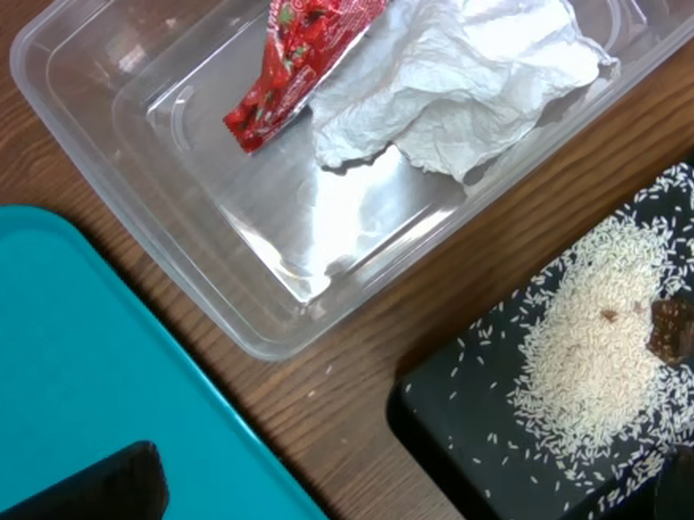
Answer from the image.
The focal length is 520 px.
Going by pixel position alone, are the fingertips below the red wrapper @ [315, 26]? Yes.
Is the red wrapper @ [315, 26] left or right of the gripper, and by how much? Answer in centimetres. 5.4 centimetres to the left, approximately.
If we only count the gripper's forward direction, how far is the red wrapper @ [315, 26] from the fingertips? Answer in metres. That'd be 0.247 metres.
